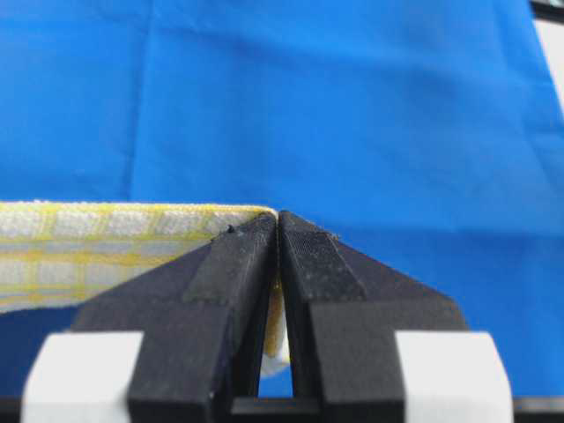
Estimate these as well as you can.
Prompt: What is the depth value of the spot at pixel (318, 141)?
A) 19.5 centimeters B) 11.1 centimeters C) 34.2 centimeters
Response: C

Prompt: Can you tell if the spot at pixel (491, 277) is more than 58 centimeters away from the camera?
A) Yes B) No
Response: B

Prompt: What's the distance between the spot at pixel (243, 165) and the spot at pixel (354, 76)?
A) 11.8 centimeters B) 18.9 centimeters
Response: A

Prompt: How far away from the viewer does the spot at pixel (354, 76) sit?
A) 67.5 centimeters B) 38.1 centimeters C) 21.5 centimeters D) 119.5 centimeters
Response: B

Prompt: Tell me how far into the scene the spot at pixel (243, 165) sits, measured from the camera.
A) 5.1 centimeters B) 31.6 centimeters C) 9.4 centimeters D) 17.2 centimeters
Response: B

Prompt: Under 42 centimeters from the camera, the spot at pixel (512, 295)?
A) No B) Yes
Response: B

